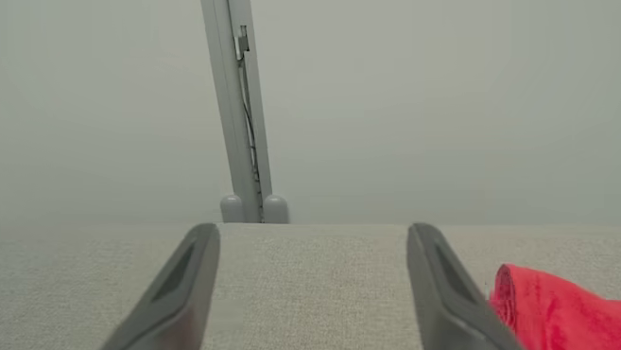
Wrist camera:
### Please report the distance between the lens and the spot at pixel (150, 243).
Its depth is about 40.4 centimetres.

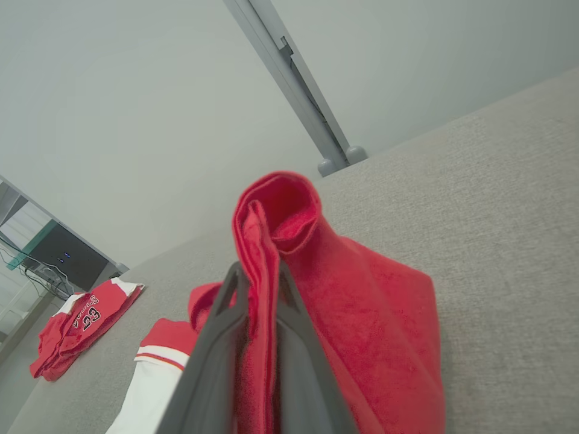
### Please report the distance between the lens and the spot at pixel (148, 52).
Its depth is about 62.9 centimetres.

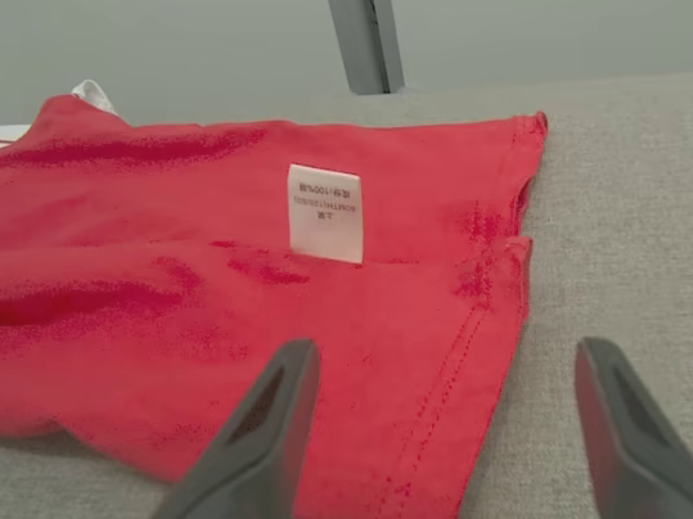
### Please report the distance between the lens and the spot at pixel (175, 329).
Its depth is about 21.5 centimetres.

